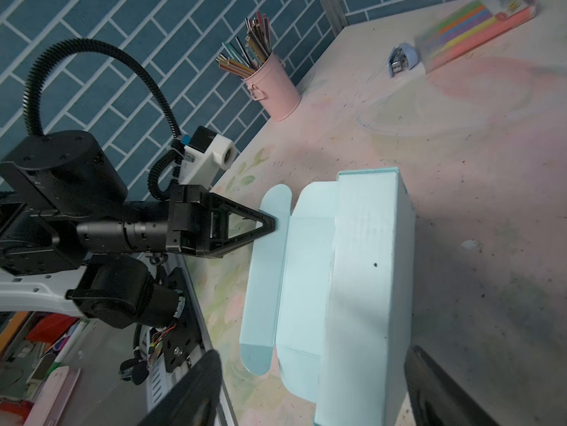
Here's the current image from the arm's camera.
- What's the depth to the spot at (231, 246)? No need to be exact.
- 28 cm
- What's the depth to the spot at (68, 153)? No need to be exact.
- 23 cm
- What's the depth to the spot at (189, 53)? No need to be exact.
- 60 cm
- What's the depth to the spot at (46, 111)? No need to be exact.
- 53 cm
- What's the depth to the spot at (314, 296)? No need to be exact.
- 26 cm
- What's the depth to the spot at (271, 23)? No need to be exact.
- 66 cm
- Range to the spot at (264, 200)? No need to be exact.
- 30 cm
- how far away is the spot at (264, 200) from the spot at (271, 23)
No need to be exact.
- 58 cm
